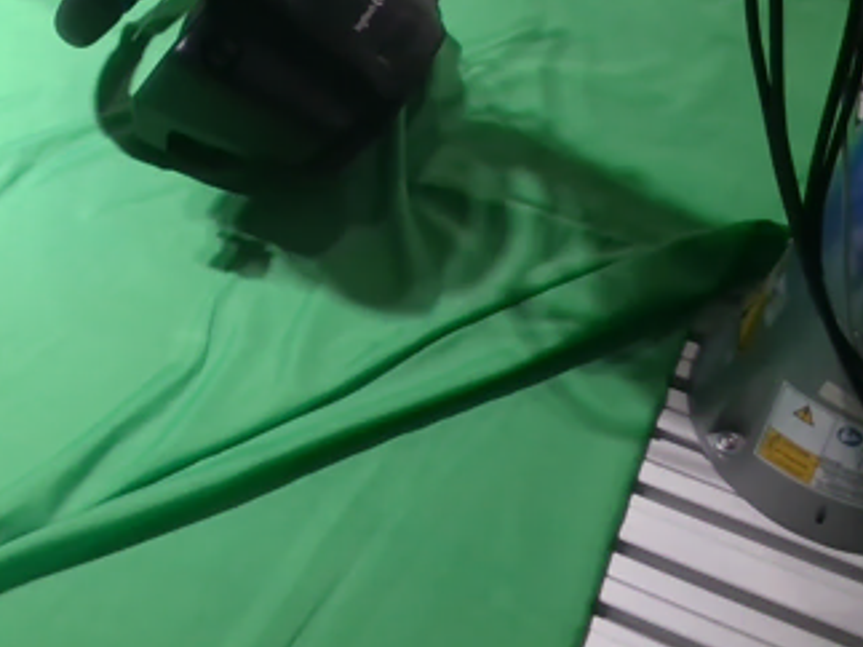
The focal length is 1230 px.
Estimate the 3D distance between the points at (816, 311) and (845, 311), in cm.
1.9
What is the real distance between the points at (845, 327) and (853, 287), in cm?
2.3
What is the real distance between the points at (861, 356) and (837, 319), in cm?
2.4
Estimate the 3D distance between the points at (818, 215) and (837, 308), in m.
0.055
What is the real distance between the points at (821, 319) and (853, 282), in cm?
3.0
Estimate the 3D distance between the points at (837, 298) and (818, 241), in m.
0.034
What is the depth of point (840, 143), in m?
0.702
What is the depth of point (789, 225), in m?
0.720
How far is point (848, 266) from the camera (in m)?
0.675
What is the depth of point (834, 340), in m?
0.686
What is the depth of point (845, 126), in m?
0.703
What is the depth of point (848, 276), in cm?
67.4
